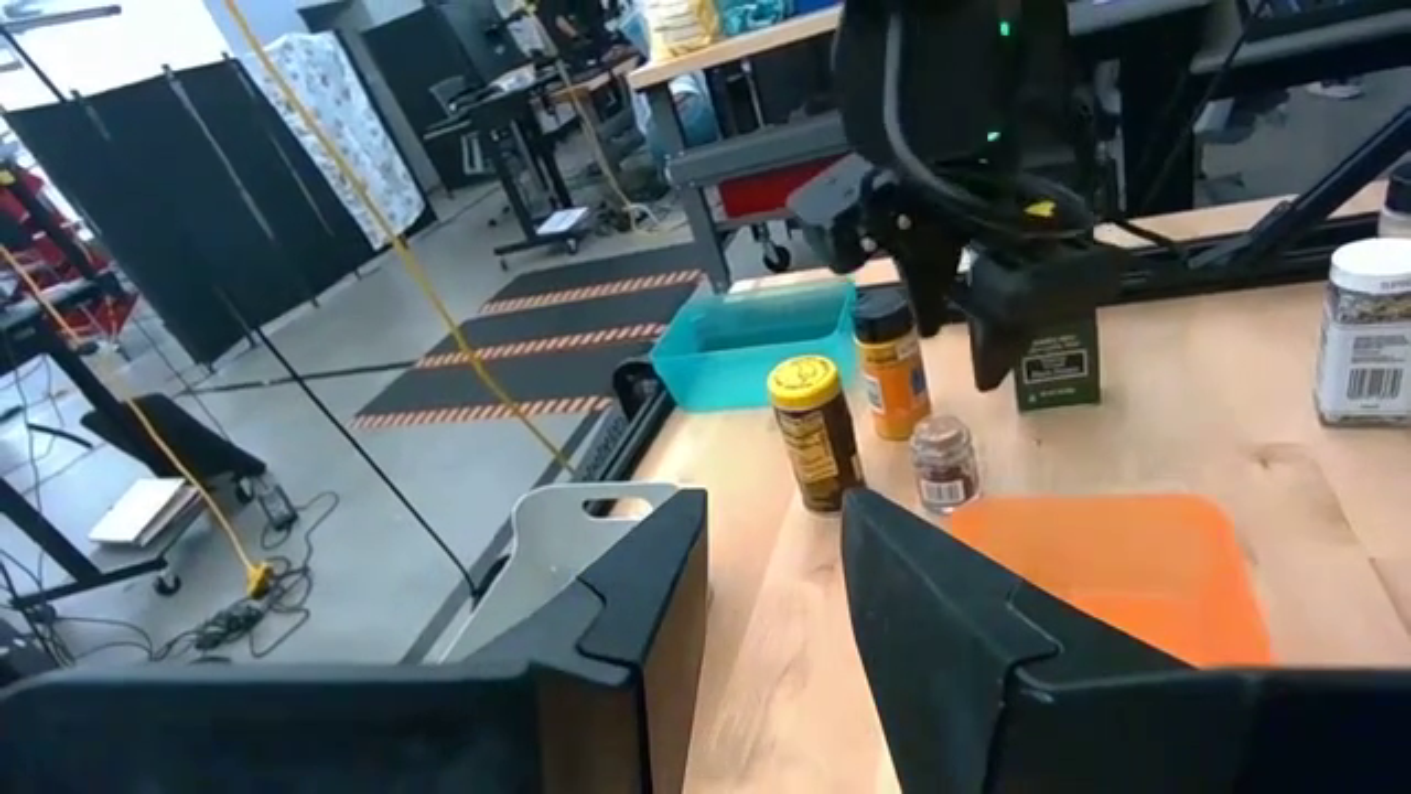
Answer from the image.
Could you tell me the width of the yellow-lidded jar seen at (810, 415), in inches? My estimate is 1.8 inches.
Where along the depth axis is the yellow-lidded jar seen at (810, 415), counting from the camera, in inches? Looks like 18.7 inches.
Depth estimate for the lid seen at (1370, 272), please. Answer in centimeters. Looks like 39.4 centimeters.
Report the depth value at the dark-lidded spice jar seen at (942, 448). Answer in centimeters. Estimated at 45.9 centimeters.
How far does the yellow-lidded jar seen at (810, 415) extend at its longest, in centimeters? Roughly 11.4 centimeters.
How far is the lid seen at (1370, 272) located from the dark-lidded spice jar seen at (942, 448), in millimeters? 250 millimeters
